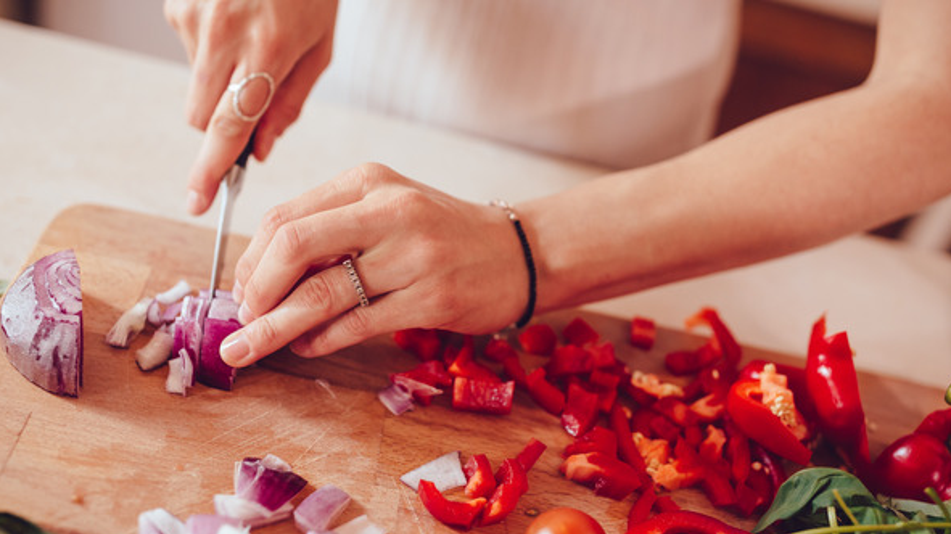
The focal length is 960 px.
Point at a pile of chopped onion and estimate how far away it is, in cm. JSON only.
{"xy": [182, 336], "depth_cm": 42.8}
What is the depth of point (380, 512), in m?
0.405
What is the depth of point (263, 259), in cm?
41.0
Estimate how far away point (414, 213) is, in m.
0.422
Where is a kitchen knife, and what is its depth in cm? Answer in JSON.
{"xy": [226, 209], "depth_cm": 44.7}
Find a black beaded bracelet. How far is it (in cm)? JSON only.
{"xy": [526, 261], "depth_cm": 45.9}
